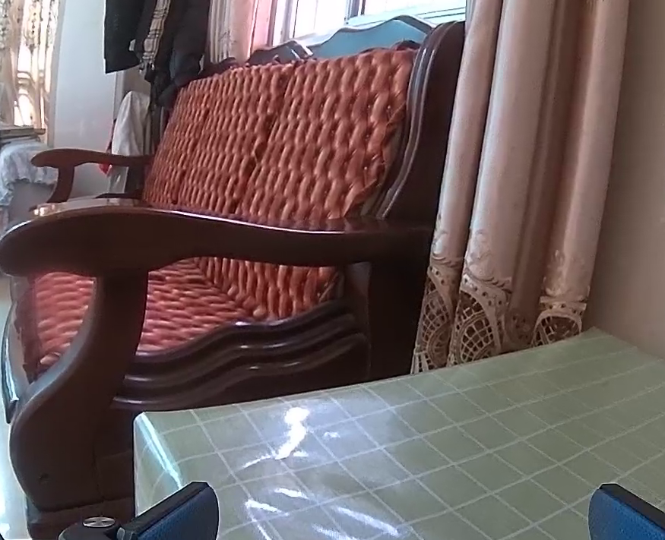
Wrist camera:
**Question:** Find which of the spot at (262, 316) and the spot at (245, 417) lies farther from the camera.
**Answer:** I'd go with the spot at (262, 316).

**Question:** Tell me the distance between the camera and the spot at (57, 118). Measure in millimeters. No need to be exact.
**Answer:** Around 2539 millimetres.

**Question:** Say which is nearer to the lens: the spot at (211, 337) or the spot at (140, 456).
**Answer:** The spot at (140, 456) is closest.

**Question:** Could you tell me how far apart the spot at (166, 406) and the spot at (57, 118) really are? Measure in millimeters. No need to be exact.
**Answer:** Looks like 2419 millimetres.

**Question:** What's the z-distance of the spot at (166, 406) from the camera? Measure in millimeters. No need to be exact.
**Answer:** The spot at (166, 406) sits about 648 millimetres away.

**Question:** Where along the depth axis is the spot at (198, 449), counting from the camera? Measure in millimeters. No need to be exact.
**Answer:** Approximately 333 millimetres.

